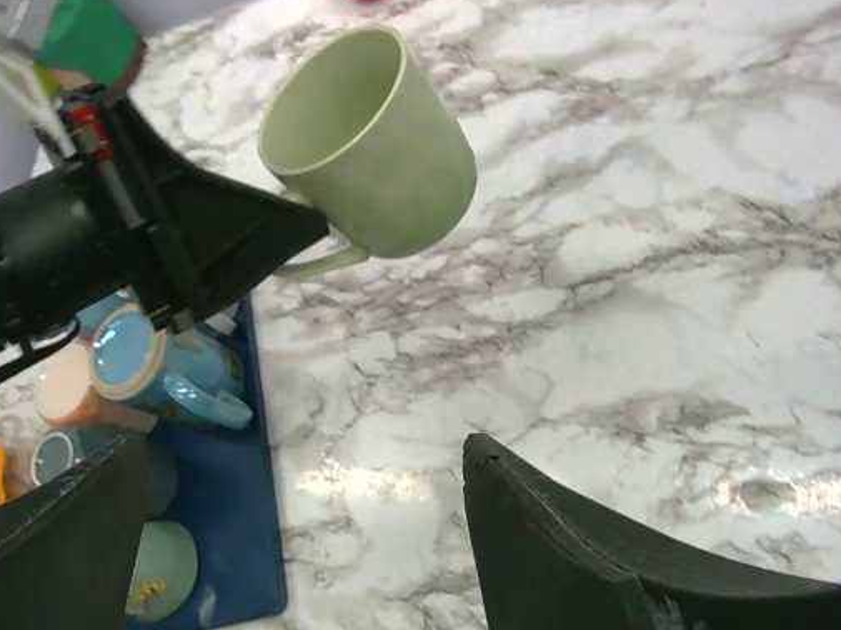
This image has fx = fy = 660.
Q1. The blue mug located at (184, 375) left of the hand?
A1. Yes.

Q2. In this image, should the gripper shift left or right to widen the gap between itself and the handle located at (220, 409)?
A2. Right.

